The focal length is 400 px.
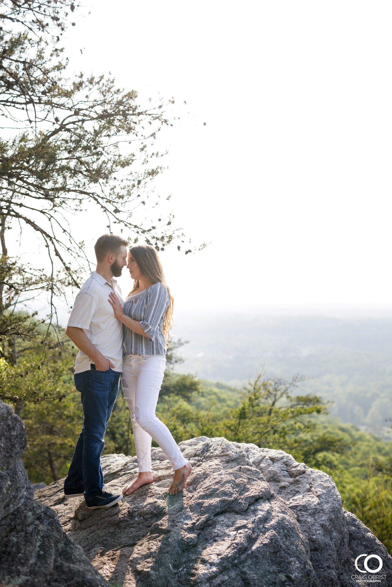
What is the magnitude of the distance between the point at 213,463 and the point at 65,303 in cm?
288

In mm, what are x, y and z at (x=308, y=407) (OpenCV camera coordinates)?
(3226, 3284, 11595)

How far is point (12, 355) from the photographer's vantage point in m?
5.99

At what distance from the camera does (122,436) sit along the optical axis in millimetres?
11346

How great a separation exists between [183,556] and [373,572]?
159 centimetres

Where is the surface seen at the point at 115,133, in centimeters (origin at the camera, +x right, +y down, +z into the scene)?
(-105, -208, 525)

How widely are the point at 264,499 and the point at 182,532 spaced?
67 cm

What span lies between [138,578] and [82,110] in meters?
5.02

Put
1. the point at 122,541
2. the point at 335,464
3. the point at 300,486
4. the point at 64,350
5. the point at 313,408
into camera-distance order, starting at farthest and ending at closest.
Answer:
the point at 335,464 → the point at 313,408 → the point at 64,350 → the point at 300,486 → the point at 122,541

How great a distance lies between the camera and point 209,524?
9.20 ft

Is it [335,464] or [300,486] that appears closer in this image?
[300,486]

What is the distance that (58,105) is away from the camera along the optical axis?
4.92 m

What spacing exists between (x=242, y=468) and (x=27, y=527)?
1782 mm

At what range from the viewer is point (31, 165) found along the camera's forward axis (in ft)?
15.1

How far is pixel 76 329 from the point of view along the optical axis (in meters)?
3.10

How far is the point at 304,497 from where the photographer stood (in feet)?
10.9

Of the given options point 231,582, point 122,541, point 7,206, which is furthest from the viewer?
point 7,206

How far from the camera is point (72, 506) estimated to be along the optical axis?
11.9 feet

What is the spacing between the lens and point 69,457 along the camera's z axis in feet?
37.2

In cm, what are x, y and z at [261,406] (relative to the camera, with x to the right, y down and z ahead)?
(189, 328, 1171)

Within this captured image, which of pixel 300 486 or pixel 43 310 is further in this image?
pixel 43 310

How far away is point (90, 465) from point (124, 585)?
3.06 ft

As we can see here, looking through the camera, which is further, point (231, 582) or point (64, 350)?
point (64, 350)
